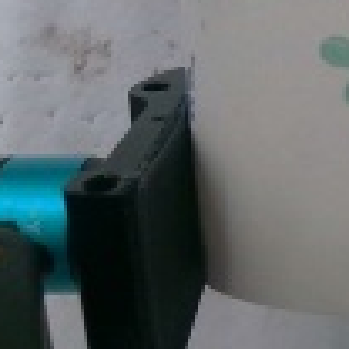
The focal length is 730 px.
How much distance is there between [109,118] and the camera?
0.212 metres

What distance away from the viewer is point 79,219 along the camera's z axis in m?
0.070

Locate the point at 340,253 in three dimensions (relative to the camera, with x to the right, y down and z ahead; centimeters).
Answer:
(1.4, 0.7, 6.1)

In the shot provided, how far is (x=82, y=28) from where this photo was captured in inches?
8.54

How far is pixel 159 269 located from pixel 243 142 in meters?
0.014

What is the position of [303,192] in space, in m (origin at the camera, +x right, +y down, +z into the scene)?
(0.011, 0.002, 0.062)

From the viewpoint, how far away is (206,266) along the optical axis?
0.079 meters

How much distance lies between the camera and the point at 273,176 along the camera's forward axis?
6.4cm

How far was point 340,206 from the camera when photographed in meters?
0.060

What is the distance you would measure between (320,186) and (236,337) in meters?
0.143

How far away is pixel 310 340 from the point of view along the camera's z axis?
0.635 feet

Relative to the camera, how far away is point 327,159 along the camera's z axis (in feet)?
0.197

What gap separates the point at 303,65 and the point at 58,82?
0.536ft

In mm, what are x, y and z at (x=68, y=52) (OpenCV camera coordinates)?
(-29, -35, 217)

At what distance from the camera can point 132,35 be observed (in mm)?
213
